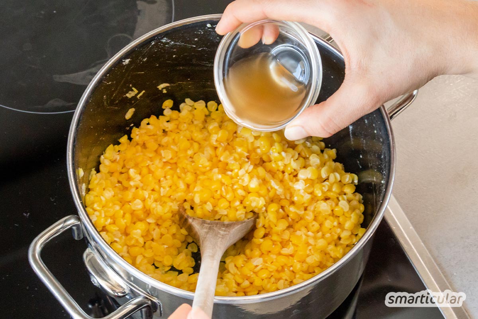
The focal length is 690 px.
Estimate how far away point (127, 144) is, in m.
0.548
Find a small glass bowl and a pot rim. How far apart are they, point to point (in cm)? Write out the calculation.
Small glass bowl: pixel (283, 52), depth ≈ 49.6 cm
Pot rim: pixel (174, 289), depth ≈ 40.8 cm
Offset across the image ≈ 16.9 cm
Depth offset = 49.6 − 40.8 = 8.8 cm
Distance = √(offset across the image² + depth offset²) = √(16.9² + 8.8²) = 19.1 cm
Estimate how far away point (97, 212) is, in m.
0.492
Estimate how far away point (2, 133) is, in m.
0.528
